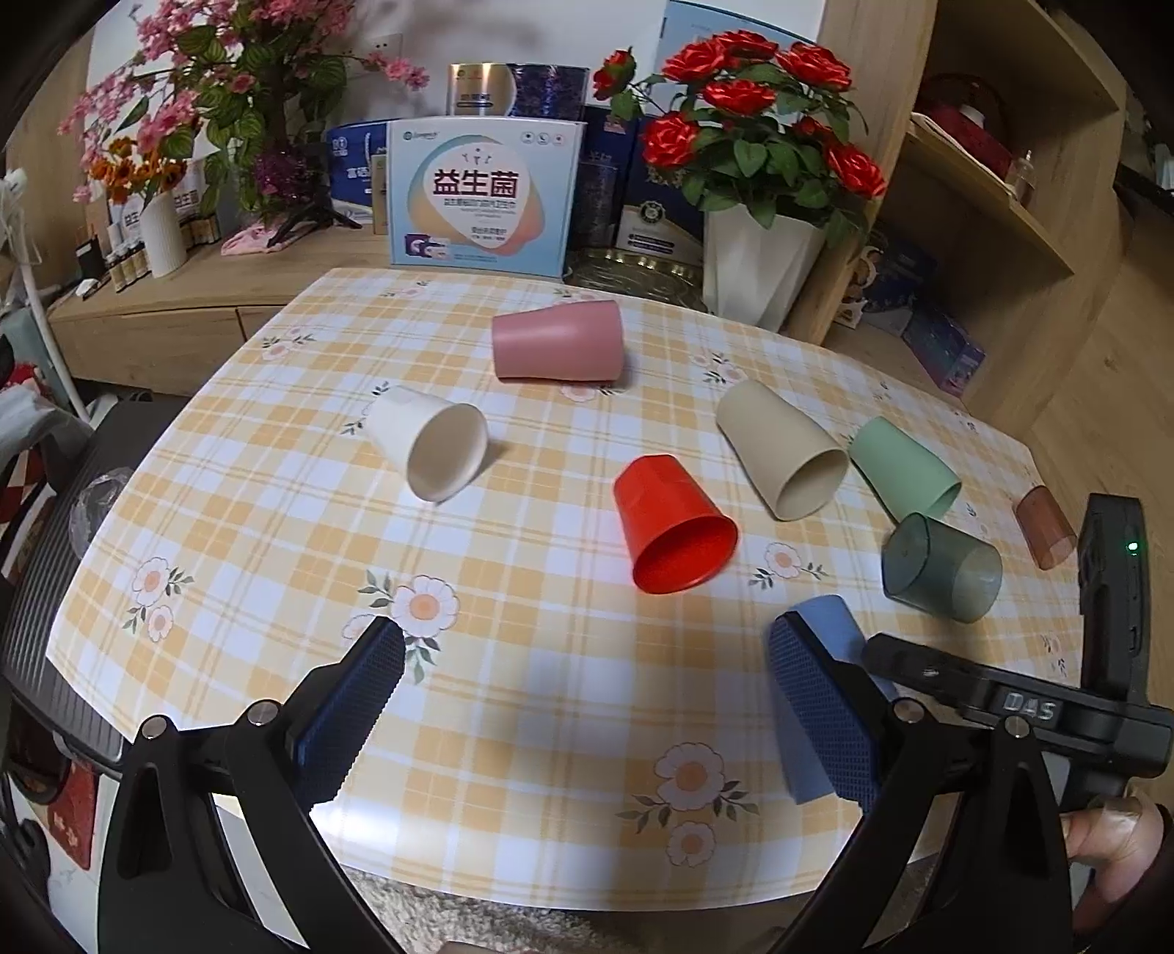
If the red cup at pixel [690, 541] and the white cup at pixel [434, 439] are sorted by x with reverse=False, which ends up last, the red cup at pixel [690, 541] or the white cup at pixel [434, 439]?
the red cup
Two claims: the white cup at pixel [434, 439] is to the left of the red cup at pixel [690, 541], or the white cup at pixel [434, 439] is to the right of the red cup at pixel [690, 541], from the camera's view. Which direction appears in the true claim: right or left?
left
